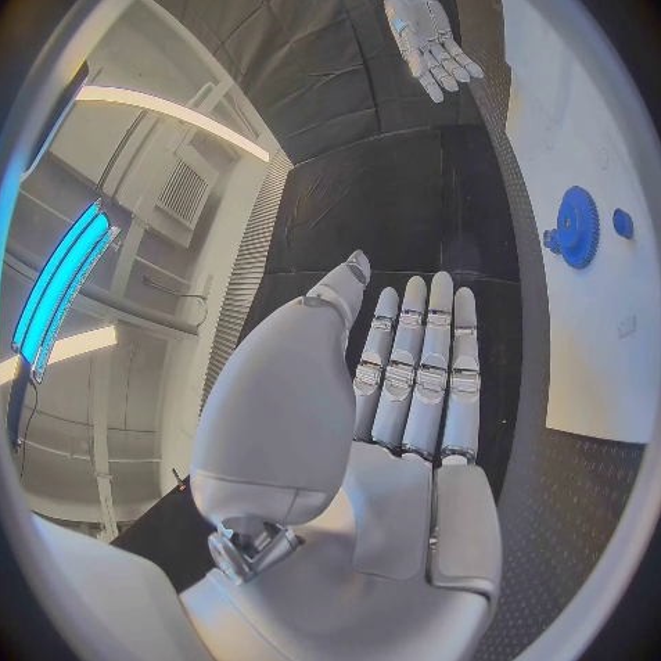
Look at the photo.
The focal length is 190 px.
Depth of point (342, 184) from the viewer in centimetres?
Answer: ~98.1 cm
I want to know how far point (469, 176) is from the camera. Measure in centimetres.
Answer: ~62.1 cm
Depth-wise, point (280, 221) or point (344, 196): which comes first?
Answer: point (344, 196)
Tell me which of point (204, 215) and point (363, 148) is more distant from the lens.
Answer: point (204, 215)
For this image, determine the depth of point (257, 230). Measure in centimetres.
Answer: ~123.6 cm
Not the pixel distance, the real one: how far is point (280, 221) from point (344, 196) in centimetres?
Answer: ~45.2 cm
